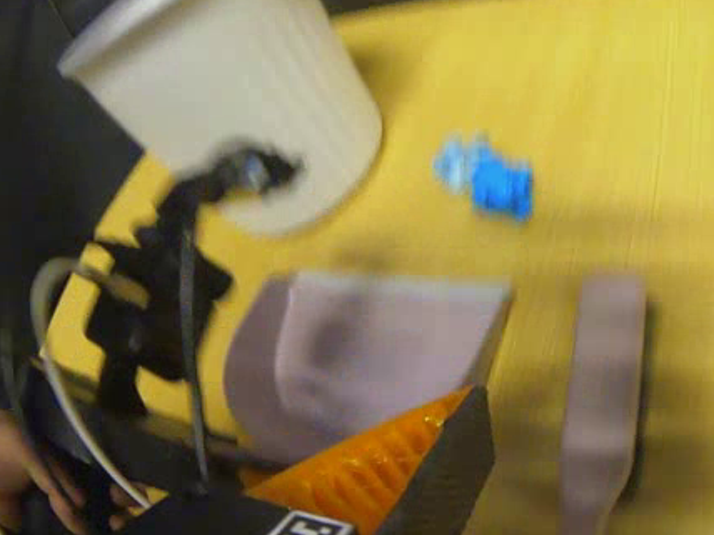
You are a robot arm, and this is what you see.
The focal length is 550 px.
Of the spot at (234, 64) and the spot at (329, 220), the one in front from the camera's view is the spot at (234, 64).
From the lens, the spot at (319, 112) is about 0.428 meters away.
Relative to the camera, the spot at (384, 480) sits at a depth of 0.121 meters.
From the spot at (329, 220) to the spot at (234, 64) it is 0.176 meters.
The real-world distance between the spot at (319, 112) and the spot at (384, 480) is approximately 0.366 meters.
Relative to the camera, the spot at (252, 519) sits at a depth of 0.098 meters.
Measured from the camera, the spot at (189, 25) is 0.340 meters away.
